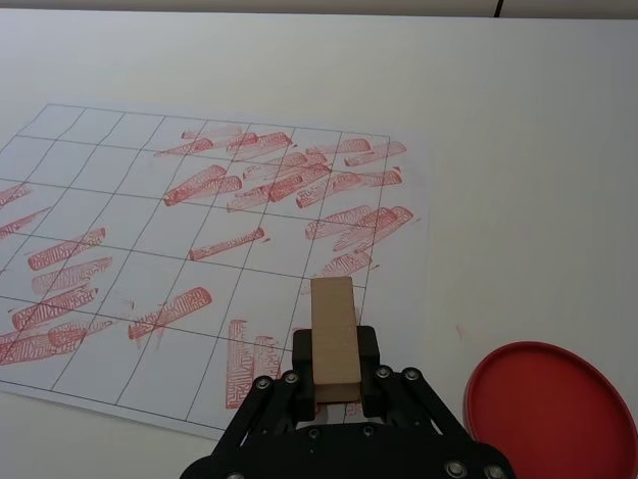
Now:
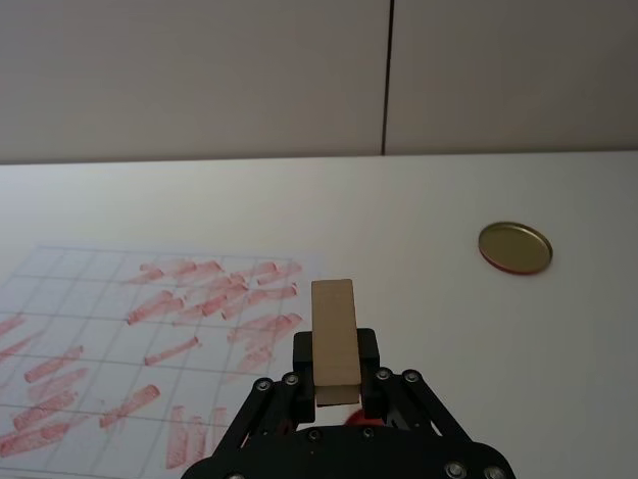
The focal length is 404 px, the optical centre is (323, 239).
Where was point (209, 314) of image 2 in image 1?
[278, 199]
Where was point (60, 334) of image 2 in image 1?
[76, 212]
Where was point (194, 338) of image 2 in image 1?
[258, 229]
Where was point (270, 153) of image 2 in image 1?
[349, 9]
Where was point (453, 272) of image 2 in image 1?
[629, 168]
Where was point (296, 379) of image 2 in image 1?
on the gripper
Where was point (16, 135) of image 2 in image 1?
out of view
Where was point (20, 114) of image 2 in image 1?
out of view
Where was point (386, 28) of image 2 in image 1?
out of view
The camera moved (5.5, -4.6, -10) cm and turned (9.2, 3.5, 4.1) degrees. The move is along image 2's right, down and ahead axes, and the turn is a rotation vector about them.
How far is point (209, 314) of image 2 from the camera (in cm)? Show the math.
Same point in image 1: (278, 199)
Lens distortion: small
Without the rotation = (278, 199) rotated by (-9.2, -3.5, -4.1) degrees = (252, 268)
Parallax in y = 268 - 314 = -46 px
Pixels from centre = 268 - 239 = 29 px
Depth = (focal length × move down - pixels from centre × move ahead) / parallax = (404 × (-4.6) - 29 × (-10)) / (-46) = (-1858.4 - (-290)) / (-46) = -1568.4 / (-46) = 34.1 cm
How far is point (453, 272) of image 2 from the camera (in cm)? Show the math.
Same point in image 1: (629, 168)
Lens distortion: small
Without the rotation = (629, 168) rotated by (-9.2, -3.5, -4.1) degrees = (584, 216)
Parallax in x = 584 - 453 = 131 px
Pixels from centre = 584 - 323 = 261 px
Depth = (focal length × move right - pixels from centre × move ahead) / parallax = (404 × 5.5 - 261 × (-10)) / 131 = (2222 - (-2610)) / 131 = 4832 / 131 = 36.9 cm
